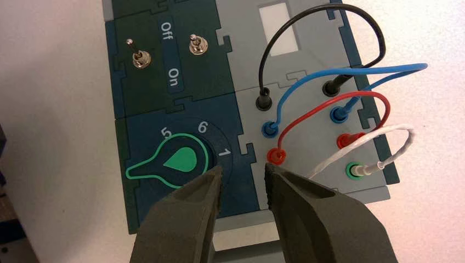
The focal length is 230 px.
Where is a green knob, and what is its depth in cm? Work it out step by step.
Pixel: (177, 160)
Endpoints: (175, 169), (194, 151)
Span in the image = sqrt((194 - 175)^2 + (169 - 151)^2) = 26 px
Real span ≈ 2.0 cm
Depth = focal length * real span / span in the image = 230 * 2.0 / 26 = 17.7 cm
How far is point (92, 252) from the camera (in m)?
0.276
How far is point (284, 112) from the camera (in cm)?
19.5
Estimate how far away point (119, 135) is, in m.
0.205
